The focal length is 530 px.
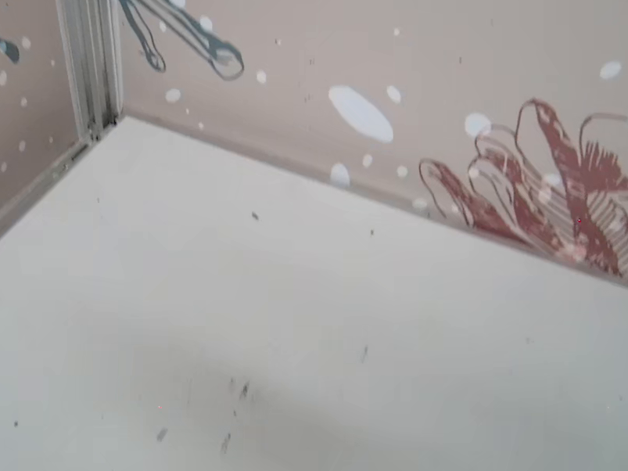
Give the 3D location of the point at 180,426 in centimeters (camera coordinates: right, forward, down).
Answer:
(-8.3, 31.5, 11.2)

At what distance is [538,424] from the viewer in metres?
0.37

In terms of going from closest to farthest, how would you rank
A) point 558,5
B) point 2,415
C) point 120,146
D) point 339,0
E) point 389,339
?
point 2,415 → point 389,339 → point 558,5 → point 339,0 → point 120,146

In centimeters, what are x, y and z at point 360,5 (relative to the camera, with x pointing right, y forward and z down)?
(2.8, 45.0, -16.4)

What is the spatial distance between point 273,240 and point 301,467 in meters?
0.18

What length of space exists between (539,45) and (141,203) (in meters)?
0.31

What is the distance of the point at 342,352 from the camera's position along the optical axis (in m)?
0.38

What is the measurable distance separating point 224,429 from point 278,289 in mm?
118

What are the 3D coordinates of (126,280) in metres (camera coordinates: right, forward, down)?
(-0.144, 0.384, 0.032)

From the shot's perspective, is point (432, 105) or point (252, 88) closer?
point (432, 105)

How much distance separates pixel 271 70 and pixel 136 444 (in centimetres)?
33.1

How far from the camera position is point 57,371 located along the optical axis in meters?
0.32

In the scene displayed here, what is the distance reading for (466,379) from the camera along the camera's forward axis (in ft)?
1.27

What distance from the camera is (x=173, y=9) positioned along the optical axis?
48.9cm

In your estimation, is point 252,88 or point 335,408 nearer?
point 335,408

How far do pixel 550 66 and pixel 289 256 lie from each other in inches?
8.55

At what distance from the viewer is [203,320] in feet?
1.23

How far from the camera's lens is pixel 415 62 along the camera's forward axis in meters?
0.46

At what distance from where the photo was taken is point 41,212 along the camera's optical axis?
41.4 cm

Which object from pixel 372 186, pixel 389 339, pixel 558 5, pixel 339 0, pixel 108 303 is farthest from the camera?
pixel 372 186

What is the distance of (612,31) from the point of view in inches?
16.68

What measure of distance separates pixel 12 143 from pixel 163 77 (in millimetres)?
164

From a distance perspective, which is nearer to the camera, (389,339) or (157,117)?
(389,339)
